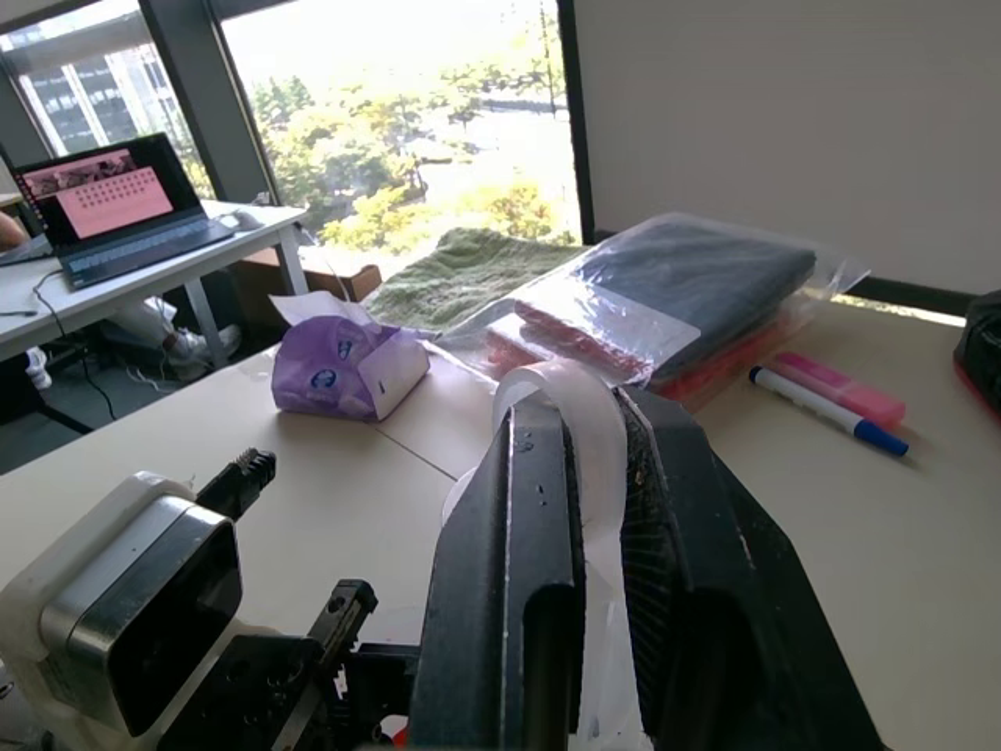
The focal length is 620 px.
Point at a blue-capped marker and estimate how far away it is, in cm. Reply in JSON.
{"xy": [853, 423], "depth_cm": 42.0}
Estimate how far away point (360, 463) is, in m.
0.496
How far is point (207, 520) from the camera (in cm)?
13.8
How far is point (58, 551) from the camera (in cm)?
12.6
